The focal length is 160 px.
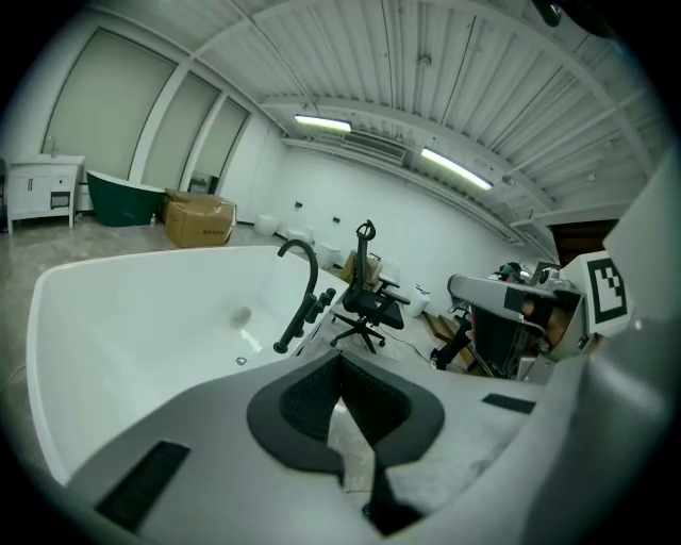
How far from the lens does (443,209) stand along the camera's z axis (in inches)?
120.50

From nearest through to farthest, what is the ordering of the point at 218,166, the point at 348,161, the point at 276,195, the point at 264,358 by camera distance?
1. the point at 264,358
2. the point at 218,166
3. the point at 348,161
4. the point at 276,195

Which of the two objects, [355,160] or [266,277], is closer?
[266,277]

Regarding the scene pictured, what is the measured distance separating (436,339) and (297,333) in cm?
295.2

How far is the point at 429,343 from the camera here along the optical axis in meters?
2.262

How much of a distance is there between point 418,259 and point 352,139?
288.7 centimetres

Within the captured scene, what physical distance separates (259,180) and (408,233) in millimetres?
3884

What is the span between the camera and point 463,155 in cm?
186.9

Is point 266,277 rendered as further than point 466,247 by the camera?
No

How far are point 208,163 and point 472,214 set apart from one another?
5583 millimetres

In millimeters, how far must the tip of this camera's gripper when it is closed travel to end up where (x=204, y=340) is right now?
1059

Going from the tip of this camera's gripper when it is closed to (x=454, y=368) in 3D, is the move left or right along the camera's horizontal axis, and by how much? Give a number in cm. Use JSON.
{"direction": "right", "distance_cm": 166.7}

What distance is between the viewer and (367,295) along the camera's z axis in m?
1.588

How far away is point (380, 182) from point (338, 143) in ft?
4.413

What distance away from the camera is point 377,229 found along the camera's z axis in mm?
3519

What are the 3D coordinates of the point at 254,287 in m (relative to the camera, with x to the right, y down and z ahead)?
(-0.652, 0.116, 1.157)

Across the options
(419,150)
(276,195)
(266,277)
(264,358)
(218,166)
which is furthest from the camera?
(276,195)

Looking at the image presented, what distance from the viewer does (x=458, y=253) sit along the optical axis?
10.175ft

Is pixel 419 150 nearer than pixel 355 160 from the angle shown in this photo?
Yes

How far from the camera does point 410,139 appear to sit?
2.235 metres

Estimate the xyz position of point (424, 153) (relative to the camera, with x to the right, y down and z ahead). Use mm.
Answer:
(1287, -1816, 1953)

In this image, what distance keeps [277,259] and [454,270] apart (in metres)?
3.638

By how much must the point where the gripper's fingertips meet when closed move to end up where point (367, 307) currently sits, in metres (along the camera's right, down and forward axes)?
(0.232, 0.237, 1.227)

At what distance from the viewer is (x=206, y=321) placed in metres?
0.794

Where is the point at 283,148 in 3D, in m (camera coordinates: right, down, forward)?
(-1.528, -3.421, 3.640)

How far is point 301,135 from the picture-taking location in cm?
347.2

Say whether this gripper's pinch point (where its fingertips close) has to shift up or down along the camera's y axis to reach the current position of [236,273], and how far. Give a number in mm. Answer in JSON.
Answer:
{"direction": "up", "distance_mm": 53}
